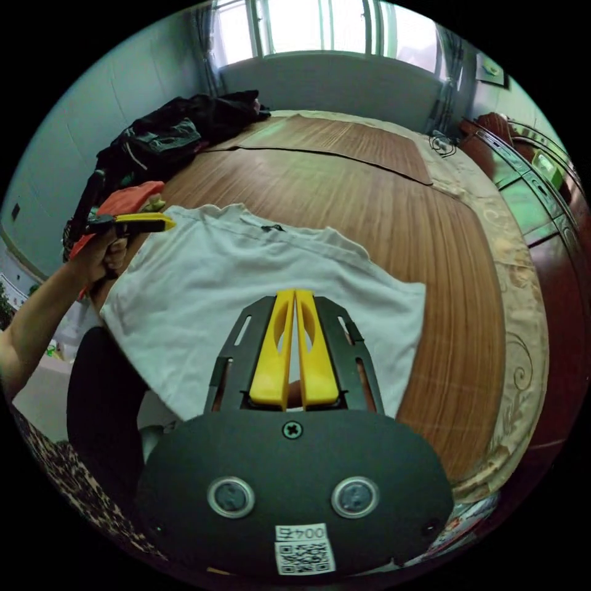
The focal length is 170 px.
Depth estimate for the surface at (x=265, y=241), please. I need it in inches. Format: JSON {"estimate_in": 11.5}
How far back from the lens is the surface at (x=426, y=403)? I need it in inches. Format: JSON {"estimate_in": 7.2}
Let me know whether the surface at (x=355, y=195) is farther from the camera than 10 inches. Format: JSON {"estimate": true}
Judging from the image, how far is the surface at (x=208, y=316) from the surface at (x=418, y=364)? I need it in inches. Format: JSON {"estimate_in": 13.1}
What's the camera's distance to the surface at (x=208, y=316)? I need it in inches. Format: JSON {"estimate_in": 9.8}
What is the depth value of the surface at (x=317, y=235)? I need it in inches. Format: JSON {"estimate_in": 11.7}
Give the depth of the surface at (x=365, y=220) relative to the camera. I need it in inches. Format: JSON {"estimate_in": 12.7}
